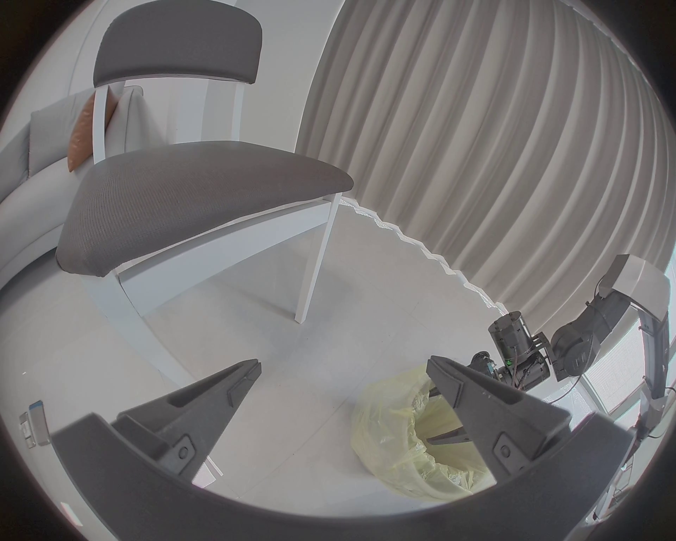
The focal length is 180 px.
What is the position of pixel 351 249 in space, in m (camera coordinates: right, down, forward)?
(0.066, -0.117, 1.018)

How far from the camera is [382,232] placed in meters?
1.326

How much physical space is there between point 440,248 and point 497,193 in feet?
1.786

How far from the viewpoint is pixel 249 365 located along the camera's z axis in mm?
84

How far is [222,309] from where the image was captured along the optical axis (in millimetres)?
511

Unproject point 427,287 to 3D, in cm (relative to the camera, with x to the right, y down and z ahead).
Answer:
(47.9, 9.7, 94.7)

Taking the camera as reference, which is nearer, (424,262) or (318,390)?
(318,390)

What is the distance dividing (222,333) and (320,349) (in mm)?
295

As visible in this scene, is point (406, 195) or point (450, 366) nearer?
point (450, 366)

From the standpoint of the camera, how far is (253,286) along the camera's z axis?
24.47 inches

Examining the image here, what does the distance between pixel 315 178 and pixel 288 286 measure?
1.635ft

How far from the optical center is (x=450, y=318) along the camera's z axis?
0.803m

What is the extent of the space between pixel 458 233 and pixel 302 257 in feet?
3.519

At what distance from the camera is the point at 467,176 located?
95.8 centimetres

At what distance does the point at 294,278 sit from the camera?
28.13 inches

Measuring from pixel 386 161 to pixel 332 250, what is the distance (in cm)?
90.1

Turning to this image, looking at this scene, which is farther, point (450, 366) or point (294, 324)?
point (294, 324)

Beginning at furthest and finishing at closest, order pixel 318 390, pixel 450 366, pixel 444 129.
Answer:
pixel 444 129 → pixel 318 390 → pixel 450 366

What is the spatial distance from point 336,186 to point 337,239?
2.546 feet

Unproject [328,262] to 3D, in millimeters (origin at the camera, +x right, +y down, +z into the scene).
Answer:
(-53, -36, 858)

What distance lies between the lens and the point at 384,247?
115.5 centimetres

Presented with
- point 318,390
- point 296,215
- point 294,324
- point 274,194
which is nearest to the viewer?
point 274,194

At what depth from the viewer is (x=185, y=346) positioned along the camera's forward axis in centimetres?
38.4
